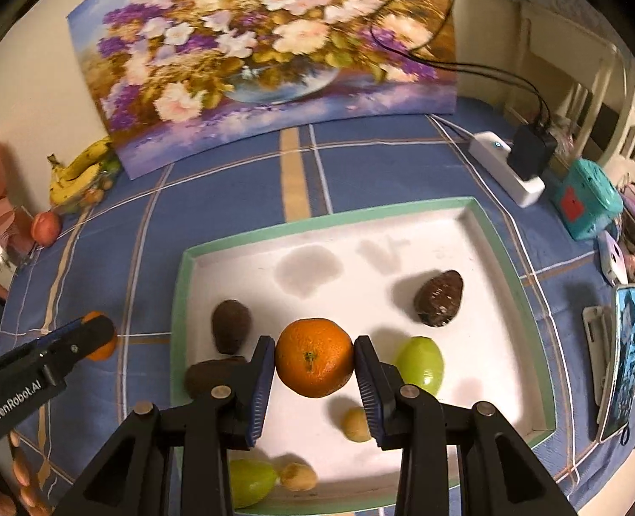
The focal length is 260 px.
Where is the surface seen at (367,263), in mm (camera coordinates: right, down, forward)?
(44, 5, 230)

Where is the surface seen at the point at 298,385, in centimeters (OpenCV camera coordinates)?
(-0.8, 5.7, 10.7)

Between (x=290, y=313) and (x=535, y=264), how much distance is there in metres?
0.26

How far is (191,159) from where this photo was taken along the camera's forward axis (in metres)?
0.37

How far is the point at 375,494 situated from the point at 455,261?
209 millimetres

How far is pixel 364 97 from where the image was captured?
0.34 meters

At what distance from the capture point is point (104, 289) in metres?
0.26

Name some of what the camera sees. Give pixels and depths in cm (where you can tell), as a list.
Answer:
- tray [334,224]: 23.5 cm
- flower painting [270,64]: 29.1 cm
- larger orange [314,357]: 10.6 cm
- power strip [509,171]: 24.6 cm
- teal box [590,205]

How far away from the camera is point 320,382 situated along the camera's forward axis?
4.11 inches

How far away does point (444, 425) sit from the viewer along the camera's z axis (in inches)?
2.48

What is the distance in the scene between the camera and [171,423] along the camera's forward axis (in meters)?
0.06

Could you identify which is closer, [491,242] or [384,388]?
[384,388]

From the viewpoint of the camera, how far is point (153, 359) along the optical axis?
0.20 metres

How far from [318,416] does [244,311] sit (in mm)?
98

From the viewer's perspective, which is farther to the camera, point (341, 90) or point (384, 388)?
point (341, 90)

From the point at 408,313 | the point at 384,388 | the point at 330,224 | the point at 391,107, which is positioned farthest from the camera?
the point at 391,107

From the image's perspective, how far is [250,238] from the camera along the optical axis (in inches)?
9.17

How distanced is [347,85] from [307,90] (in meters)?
0.06
